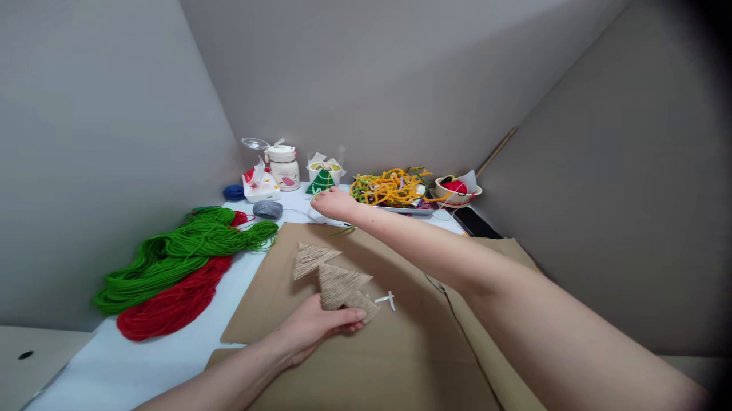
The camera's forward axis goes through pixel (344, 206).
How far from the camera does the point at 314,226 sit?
0.45 metres

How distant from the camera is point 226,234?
341mm

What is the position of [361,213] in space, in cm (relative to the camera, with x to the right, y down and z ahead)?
(2.9, 1.7, 31.0)

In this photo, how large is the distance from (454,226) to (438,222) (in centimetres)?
4.5

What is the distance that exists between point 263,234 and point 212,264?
11.5cm

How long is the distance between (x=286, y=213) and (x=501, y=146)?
675mm

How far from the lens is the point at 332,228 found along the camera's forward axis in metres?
0.46

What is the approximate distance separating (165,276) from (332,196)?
0.32 meters

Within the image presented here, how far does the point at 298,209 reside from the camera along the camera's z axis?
0.52 metres

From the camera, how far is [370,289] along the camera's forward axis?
32.9 cm

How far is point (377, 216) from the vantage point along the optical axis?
29.1 centimetres

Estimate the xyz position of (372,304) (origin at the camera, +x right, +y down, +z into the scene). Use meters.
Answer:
(0.040, 0.189, 0.254)

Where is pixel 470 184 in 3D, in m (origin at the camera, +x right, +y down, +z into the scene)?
(0.395, -0.089, 0.557)

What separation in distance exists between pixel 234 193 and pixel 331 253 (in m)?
0.38

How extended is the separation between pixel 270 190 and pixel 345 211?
0.972ft

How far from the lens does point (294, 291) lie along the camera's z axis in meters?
0.32

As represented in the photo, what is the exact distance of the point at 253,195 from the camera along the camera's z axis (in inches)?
20.02

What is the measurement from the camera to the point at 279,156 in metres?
0.50
